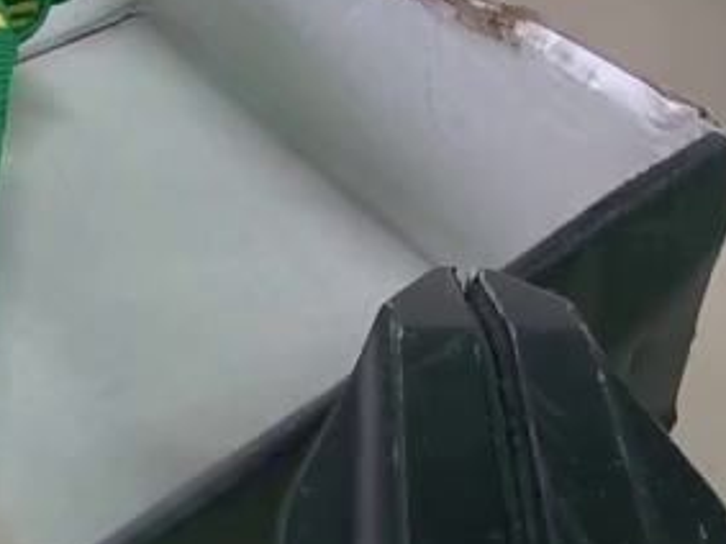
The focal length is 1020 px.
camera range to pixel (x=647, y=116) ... 12.8 cm
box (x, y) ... (x=306, y=21)
